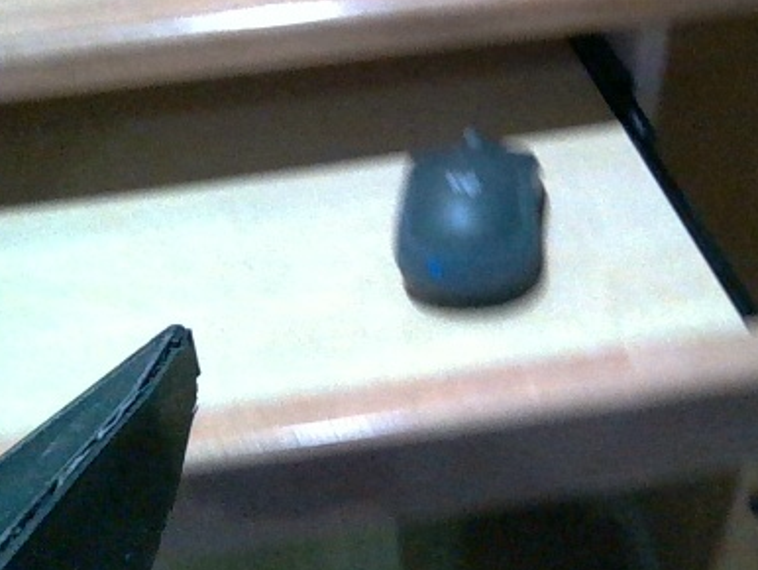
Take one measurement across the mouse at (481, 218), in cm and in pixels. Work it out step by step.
Real size ≈ 5.5 cm
Edges: (400, 216), (543, 220)
Size in the image = √((543 − 400)² + (220 − 216)²) = 143 px
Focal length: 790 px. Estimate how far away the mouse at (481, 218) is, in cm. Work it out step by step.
Depth = focal length × real size ÷ size in the image = 790 × 5.5 ÷ 143 = 30.4 cm
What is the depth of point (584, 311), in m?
0.285
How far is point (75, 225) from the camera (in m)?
0.353
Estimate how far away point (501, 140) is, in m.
0.384
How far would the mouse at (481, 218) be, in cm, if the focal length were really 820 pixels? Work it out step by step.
Depth = focal length × real size ÷ size in the image = 820 × 5.5 ÷ 143 = 31.5 cm
